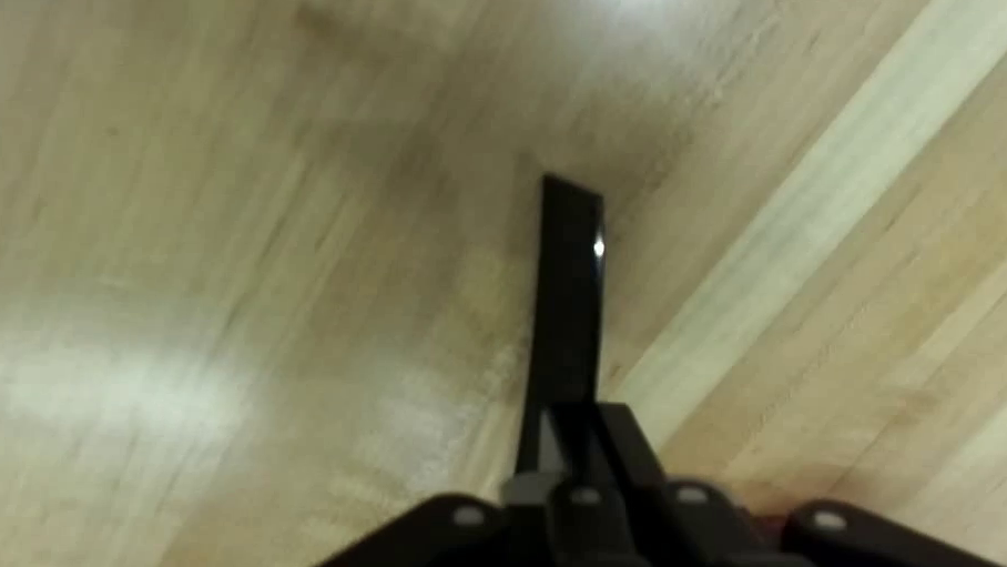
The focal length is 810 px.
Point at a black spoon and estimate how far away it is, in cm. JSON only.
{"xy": [568, 286], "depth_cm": 16.9}
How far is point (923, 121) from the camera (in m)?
0.17
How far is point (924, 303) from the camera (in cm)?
20.8
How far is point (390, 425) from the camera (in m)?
0.18
